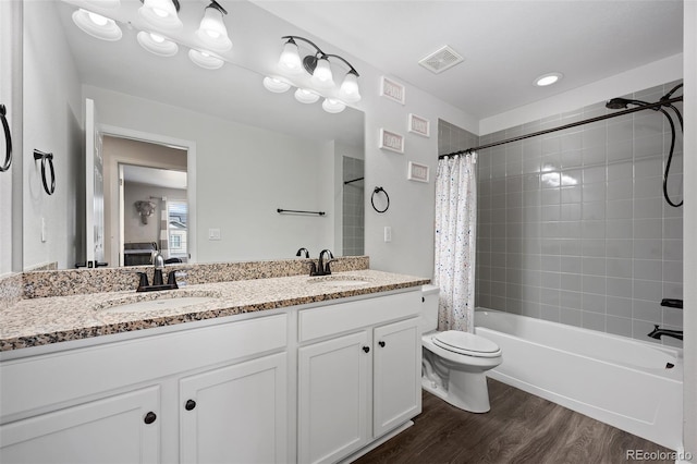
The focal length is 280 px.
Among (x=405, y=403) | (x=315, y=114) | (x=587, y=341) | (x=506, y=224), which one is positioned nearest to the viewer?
(x=405, y=403)

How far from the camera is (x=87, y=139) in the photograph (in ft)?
3.98

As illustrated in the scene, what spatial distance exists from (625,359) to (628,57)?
2.28m

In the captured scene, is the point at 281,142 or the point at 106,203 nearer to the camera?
the point at 106,203

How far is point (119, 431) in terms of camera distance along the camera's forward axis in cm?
83

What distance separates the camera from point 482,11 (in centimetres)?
167

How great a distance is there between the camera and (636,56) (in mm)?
2066

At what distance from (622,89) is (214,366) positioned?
3437 mm

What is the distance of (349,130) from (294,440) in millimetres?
1871

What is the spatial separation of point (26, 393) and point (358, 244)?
1694mm

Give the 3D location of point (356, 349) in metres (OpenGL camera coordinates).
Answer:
(0.04, -0.58, -1.38)

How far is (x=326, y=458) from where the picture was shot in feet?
4.17

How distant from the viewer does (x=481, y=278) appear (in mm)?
3211

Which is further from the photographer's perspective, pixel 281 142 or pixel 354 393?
pixel 281 142

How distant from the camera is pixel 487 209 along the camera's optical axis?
3.17 meters

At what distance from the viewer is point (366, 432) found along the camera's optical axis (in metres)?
1.42

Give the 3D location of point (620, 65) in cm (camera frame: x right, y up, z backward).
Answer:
(212, 130, -219)

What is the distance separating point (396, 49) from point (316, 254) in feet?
5.20

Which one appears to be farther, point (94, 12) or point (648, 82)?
point (648, 82)

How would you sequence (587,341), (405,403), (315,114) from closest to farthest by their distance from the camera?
(405,403) → (315,114) → (587,341)

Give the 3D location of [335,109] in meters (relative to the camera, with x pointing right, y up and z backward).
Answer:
(-0.09, 0.87, -1.99)

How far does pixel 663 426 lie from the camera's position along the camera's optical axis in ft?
4.98

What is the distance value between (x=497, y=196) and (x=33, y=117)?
348 cm
